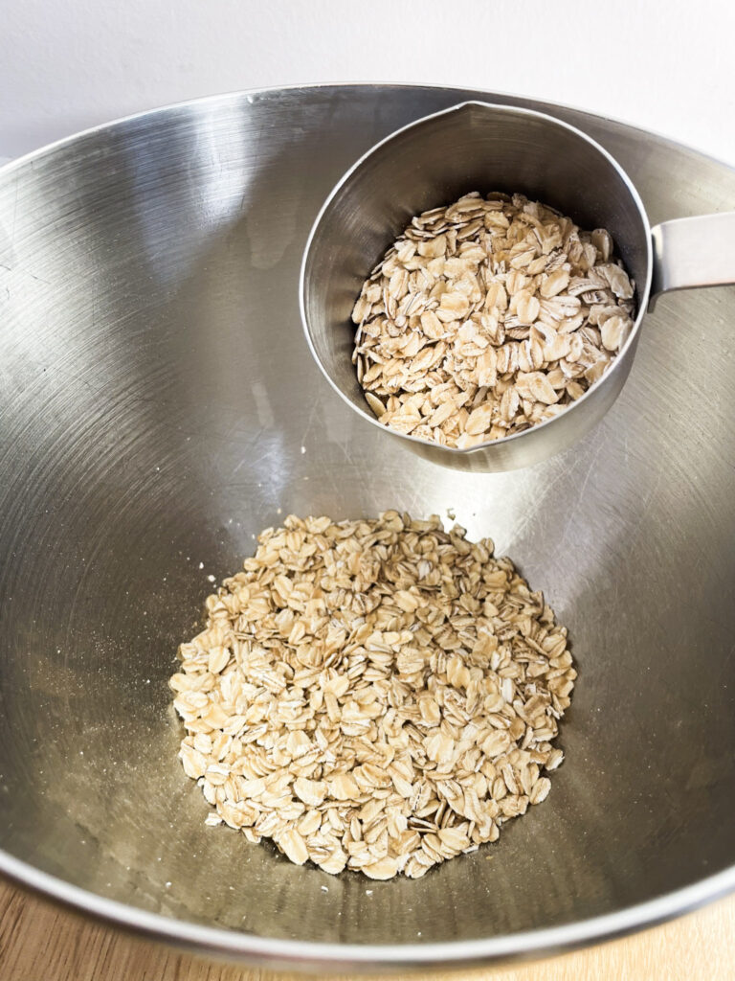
depth reading for the oats in measuring cup at 489,319: 35.1 cm.
the pile of oats at 373,694 aperture needed: 11.9 cm.
the oats in measuring cup at 489,319 width: 7.8 cm.
